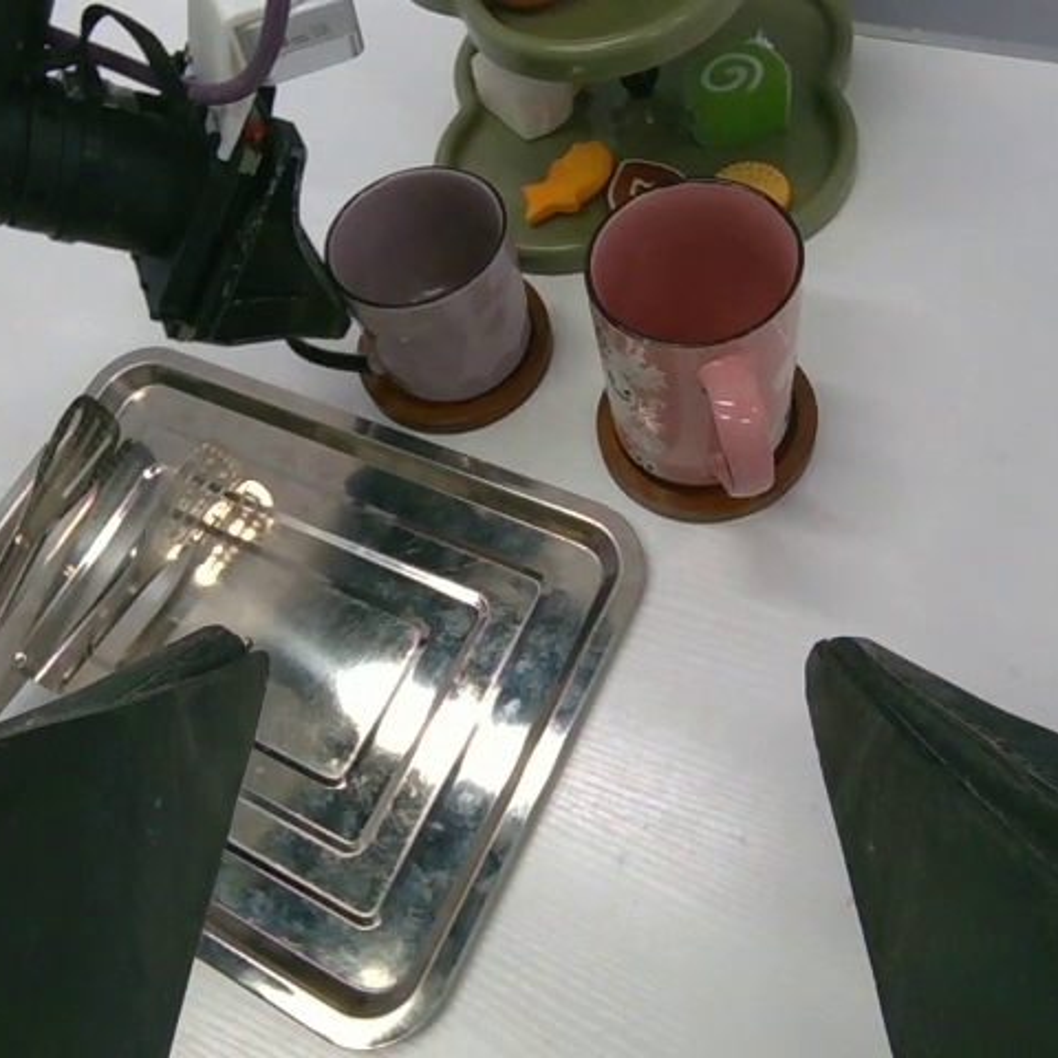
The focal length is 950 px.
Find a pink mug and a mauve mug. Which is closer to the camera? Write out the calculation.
Pink mug: pixel (695, 254), depth ≈ 38.9 cm
Mauve mug: pixel (422, 254), depth ≈ 45.8 cm
Compare the depths: 38.9 < 45.8
Closer to the camera: pink mug
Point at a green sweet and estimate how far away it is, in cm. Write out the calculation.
Position in the image: (739, 78)
Endpoints: (691, 108), (791, 78)
Size in the image = √((791 - 691)² + (108 - 78)²) = 104 px
Actual size ≈ 5.7 cm
Depth = focal length × actual size / size in the image = 950 × 5.7 / 104 = 52.1 cm
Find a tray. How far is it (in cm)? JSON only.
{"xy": [428, 583], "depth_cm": 46.7}
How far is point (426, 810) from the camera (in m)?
0.42
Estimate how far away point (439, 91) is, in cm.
62.8
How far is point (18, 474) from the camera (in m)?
0.54
